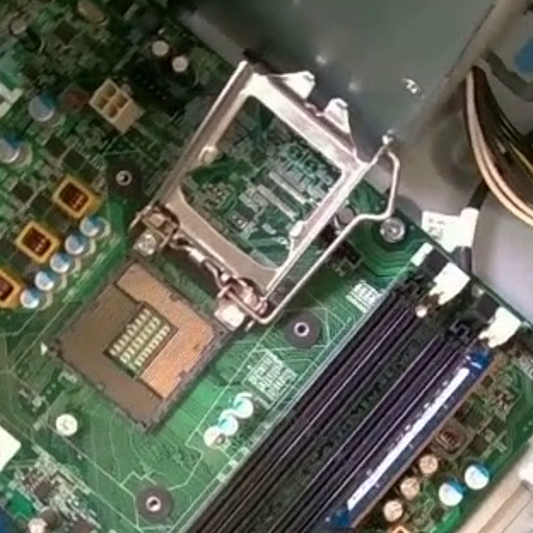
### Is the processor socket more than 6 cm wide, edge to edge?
no

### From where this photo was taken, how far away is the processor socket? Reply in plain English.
Relative to the camera, the processor socket sits at a depth of 21.7 cm.

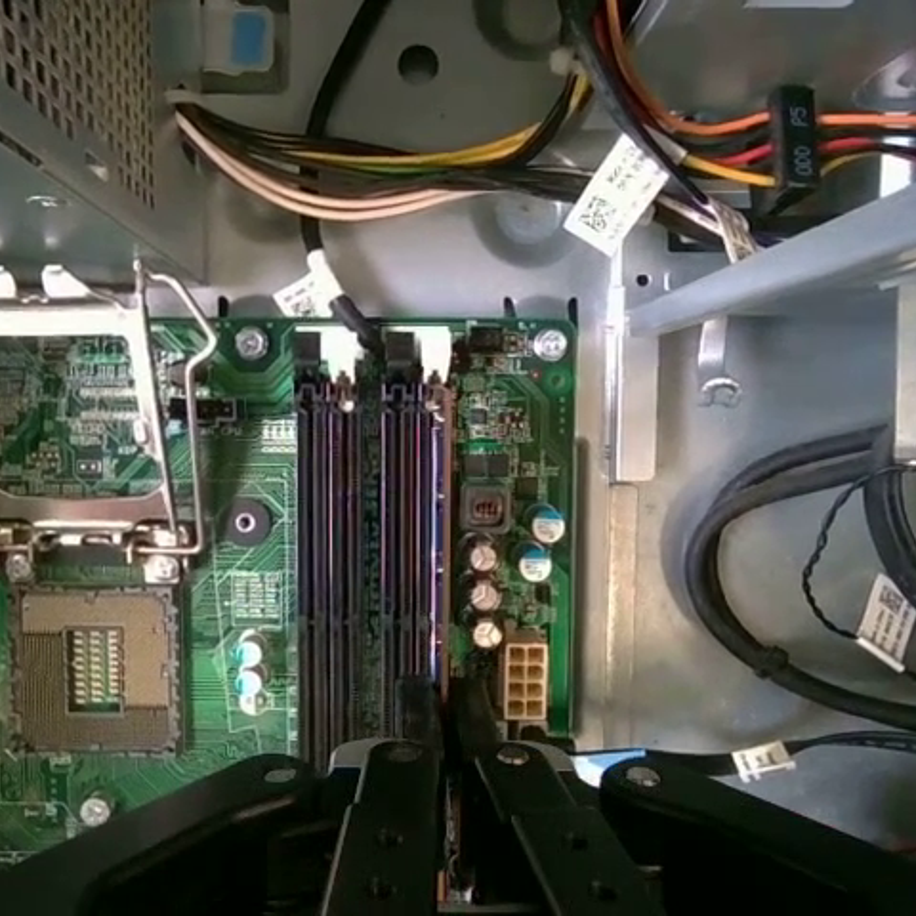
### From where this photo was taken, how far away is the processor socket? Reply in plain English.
Relative to the camera, the processor socket sits at a depth of 18.5 cm.

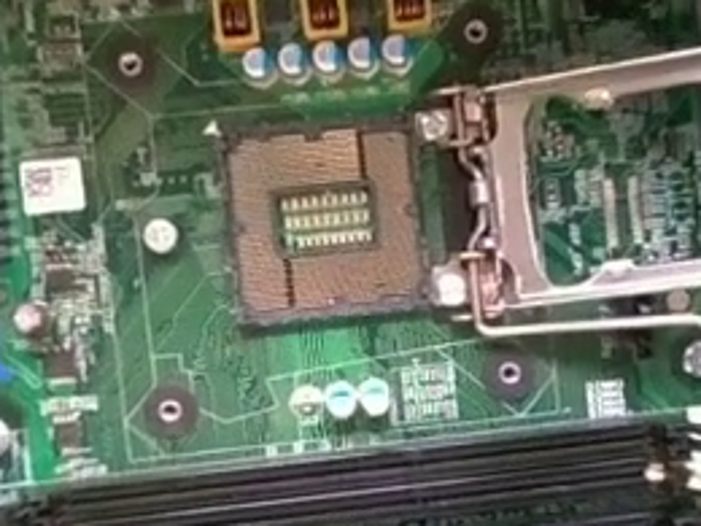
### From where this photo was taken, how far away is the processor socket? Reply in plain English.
Relative to the camera, the processor socket sits at a depth of 23.0 cm.

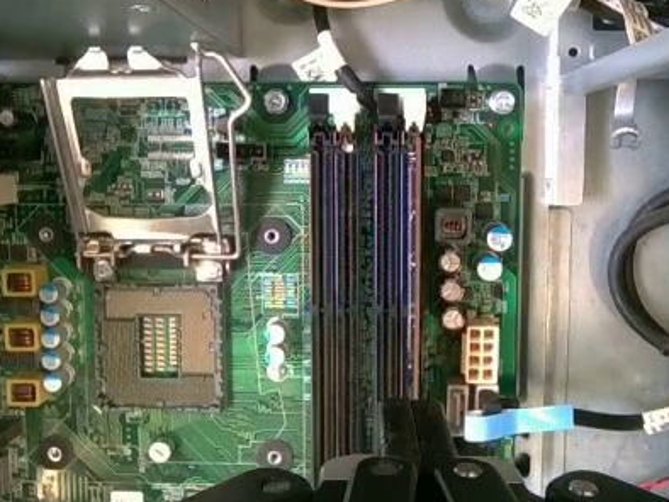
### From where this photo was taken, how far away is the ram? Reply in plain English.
Relative to the camera, the ram sits at a depth of 21.2 cm.

